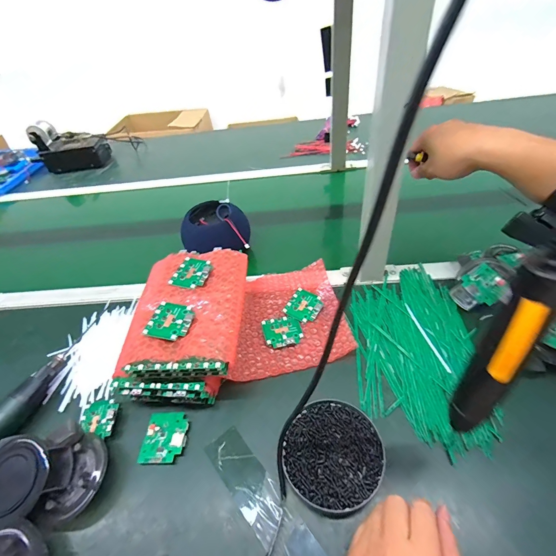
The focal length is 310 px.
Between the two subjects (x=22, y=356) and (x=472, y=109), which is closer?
(x=22, y=356)

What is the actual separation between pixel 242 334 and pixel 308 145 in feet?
2.46

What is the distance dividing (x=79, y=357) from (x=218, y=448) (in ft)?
0.92

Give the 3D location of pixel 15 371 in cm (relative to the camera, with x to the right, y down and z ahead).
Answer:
(-43.0, 15.4, 51.3)

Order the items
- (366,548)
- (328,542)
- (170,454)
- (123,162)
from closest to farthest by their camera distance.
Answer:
(366,548) → (328,542) → (170,454) → (123,162)

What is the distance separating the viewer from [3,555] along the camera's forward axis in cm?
31.4

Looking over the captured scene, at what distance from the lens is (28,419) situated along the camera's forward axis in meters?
0.42

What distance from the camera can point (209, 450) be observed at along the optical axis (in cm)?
38.6

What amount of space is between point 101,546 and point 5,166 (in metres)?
1.26

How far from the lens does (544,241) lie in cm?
35.3

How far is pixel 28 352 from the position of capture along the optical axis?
21.15 inches

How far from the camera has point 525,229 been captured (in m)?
0.36

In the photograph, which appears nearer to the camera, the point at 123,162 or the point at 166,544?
the point at 166,544

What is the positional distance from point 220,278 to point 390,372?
27.5 centimetres

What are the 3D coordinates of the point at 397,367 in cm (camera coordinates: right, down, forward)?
(16.7, 12.5, 43.4)

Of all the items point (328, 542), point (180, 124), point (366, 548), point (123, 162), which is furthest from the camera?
point (180, 124)

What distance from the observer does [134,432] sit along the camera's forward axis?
41.9cm

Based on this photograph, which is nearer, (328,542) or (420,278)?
(328,542)

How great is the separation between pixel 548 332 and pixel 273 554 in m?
0.42

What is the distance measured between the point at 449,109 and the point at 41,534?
1.48 m

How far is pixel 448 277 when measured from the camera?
0.55 m

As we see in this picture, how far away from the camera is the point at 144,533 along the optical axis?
1.110ft

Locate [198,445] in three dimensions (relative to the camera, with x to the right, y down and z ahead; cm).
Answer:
(-10.0, 21.0, 39.1)
